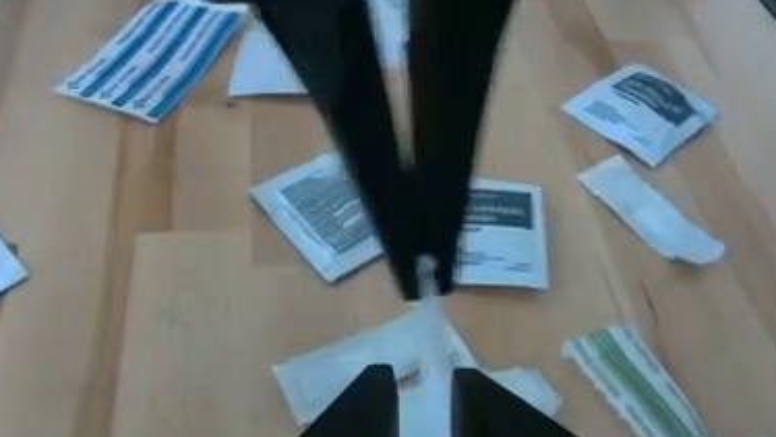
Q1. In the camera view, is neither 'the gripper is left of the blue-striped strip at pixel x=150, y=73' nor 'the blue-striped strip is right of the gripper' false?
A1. no

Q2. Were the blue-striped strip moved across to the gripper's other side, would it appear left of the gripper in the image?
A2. no

